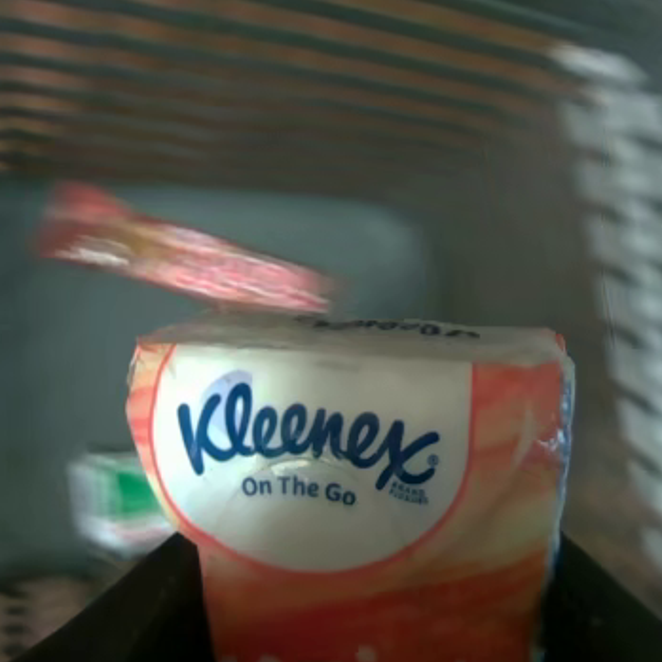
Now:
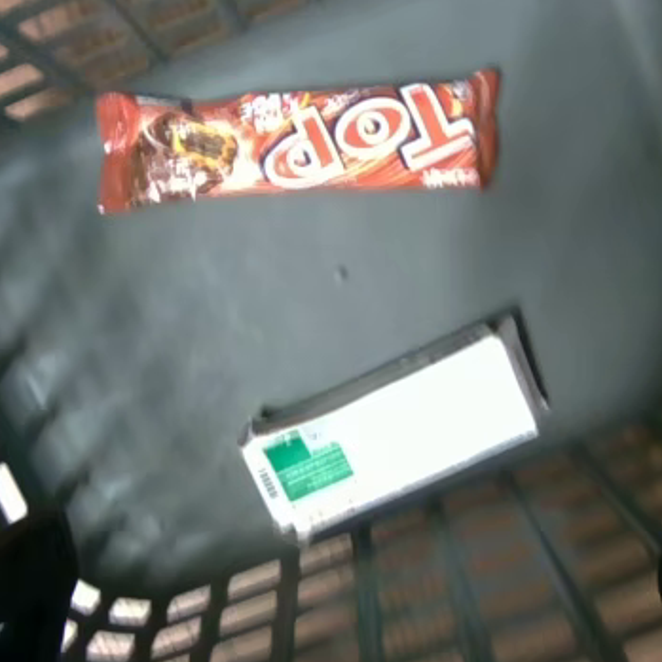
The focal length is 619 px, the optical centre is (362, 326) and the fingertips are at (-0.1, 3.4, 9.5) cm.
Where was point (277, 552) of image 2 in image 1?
[77, 566]
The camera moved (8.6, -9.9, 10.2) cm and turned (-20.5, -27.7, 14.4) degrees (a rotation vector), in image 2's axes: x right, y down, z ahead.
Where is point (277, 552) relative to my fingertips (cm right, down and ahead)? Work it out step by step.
Same point in image 1: (77, 566)
Lens distortion: small
Corrected for the turn = (77, 566) rotated by (20.5, 27.7, -14.4) degrees = (434, 342)
Disparity in y = 342 - 552 = -210 px
Pixels from centre = 342 - 326 = 16 px
Depth = (focal length * move down - pixels from centre * move ahead) / disparity = (619 * (-9.9) - 16 * 10.2) / (-210) = (-6128.1 - 163.2) / (-210) = -6291.3 / (-210) = 30.0 cm
Right of the camera = (x - centre x) * depth / focal length = (277 - 362) * 30.0 / 619 = -4.1 cm
Down from the camera = (y - centre y) * depth / focal length = (552 - 326) * 30.0 / 619 = 11.0 cm
From the fingertips = (right, down, depth) - fingertips = (-4.1, 11.0, 30.0) - (-0.1, 3.4, 9.5) = (-4.0, 7.6, 20.5) cm
Between the fingers? no
